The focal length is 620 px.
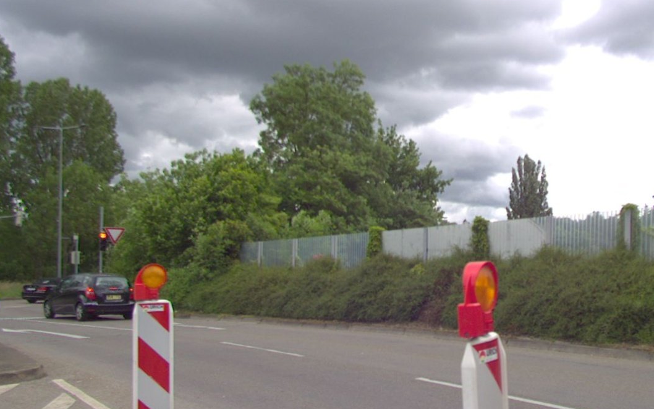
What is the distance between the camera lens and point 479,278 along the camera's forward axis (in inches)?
542

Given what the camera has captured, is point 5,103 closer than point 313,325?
No

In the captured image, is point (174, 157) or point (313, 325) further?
point (174, 157)

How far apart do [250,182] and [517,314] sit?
16.9 meters

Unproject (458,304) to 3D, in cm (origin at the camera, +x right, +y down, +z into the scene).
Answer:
(292, 217, 1339)

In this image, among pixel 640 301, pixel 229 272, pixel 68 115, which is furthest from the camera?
pixel 68 115

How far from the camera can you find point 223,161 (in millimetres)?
28341

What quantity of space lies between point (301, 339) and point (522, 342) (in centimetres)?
417

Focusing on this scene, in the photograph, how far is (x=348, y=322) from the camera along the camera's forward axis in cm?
1563

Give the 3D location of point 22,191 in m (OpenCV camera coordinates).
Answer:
(-32.80, -1.12, 73.71)

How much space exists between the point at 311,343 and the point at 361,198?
21.8 meters

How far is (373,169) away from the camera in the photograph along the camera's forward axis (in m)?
34.1

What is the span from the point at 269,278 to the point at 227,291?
5.81 ft

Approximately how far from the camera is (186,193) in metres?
28.5

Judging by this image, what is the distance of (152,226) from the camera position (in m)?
27.0

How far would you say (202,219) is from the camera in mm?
26691

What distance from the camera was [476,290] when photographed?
13342mm

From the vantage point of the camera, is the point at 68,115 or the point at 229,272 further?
the point at 68,115

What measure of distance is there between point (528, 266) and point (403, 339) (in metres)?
3.25

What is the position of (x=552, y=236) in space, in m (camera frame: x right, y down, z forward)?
(5.11, 0.67, 13.51)

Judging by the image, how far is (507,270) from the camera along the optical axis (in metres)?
13.4

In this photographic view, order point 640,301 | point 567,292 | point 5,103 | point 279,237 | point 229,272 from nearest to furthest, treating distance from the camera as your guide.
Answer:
point 640,301 < point 567,292 < point 229,272 < point 279,237 < point 5,103

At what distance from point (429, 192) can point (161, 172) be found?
17655mm
